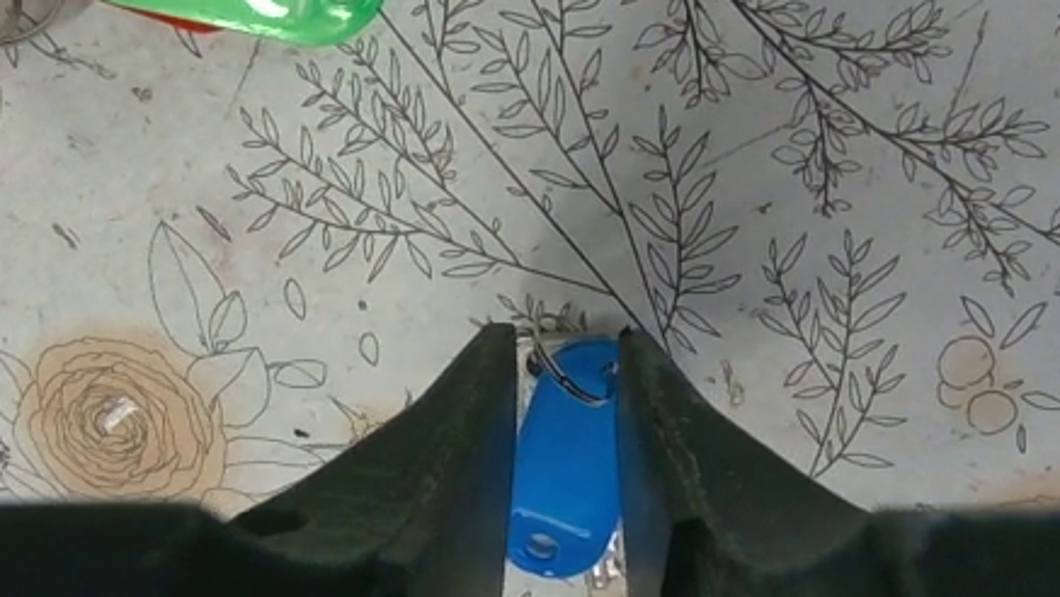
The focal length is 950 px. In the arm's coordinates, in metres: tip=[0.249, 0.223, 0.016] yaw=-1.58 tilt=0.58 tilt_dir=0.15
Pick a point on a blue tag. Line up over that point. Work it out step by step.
Blue tag: at (563, 522)
Going straight down, the gripper lands at: (573, 320)
Offset right in the picture ≈ -0.002 m
Offset up in the picture ≈ -0.036 m
Picture right, in the arm's axes = (cos(yaw), sin(yaw)) = (cos(-1.58), sin(-1.58)) = (-0.009, -1.000)
Picture up, in the arm's axes = (-sin(yaw), cos(yaw)) = (1.000, -0.009)
Move = offset right · picture right + offset up · picture up = -0.002 · (-0.009, -1.000) + (-0.036) · (1.000, -0.009) = (-0.036, 0.002) m
New position = tip + move = (0.249, 0.223) + (-0.036, 0.002) = (0.213, 0.225) m
Distance to move = √((-0.036)² + 0.002²) = 0.036 m
Already lined up (within 0.02 m)? 0.036 ≥ 0.02, so no
